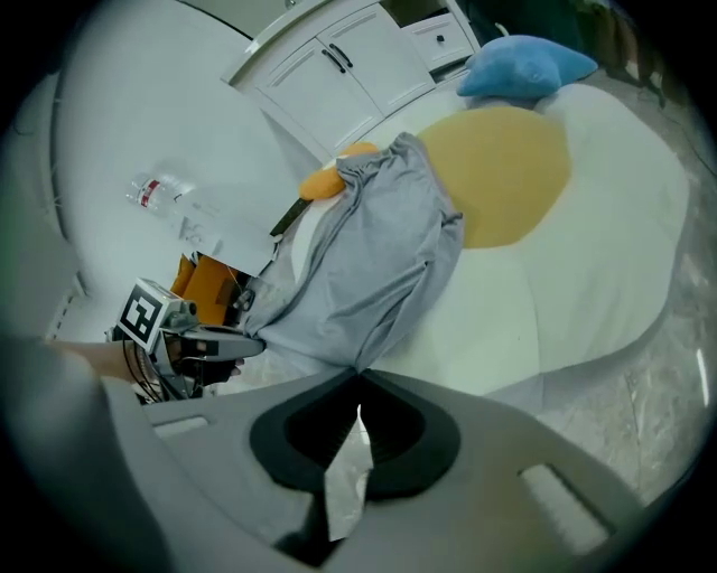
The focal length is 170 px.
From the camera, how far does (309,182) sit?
441mm

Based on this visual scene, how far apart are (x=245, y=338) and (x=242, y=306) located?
1.375 meters

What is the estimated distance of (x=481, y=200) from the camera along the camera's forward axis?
0.557 ft

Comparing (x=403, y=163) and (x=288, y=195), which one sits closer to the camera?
(x=403, y=163)

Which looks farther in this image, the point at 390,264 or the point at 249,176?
the point at 249,176

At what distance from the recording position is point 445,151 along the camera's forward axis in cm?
21.5

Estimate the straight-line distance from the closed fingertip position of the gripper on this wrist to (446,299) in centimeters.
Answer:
13.3

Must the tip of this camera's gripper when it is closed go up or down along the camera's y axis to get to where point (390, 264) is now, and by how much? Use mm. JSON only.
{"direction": "up", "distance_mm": 84}

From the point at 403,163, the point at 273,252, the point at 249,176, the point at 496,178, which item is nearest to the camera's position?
the point at 496,178

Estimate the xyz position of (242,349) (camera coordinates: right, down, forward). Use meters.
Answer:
(-0.142, 0.074, 0.179)

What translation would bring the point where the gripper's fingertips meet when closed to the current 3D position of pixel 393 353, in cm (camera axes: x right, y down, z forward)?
(4.9, 2.2, 8.3)

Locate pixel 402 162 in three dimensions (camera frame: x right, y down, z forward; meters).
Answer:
(0.082, -0.232, 0.263)

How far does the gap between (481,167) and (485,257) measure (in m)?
0.137

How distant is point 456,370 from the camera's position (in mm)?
149

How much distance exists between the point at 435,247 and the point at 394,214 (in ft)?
0.303

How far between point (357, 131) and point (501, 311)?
0.836 m

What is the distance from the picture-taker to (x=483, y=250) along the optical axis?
0.165 meters

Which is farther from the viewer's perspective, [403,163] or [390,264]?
[403,163]

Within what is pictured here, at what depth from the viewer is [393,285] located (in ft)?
0.613

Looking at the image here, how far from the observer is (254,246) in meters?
1.193

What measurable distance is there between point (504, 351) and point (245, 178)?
1.519 m

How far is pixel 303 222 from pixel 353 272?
1.146 ft

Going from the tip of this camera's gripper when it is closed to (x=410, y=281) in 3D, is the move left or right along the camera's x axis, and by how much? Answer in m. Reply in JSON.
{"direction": "right", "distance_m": 0.065}

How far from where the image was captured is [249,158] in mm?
861

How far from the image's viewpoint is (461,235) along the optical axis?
17.2 centimetres

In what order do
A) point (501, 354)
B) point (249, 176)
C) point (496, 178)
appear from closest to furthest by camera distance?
point (501, 354) → point (496, 178) → point (249, 176)

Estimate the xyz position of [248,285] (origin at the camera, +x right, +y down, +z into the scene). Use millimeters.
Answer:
(-1107, -34, 1544)
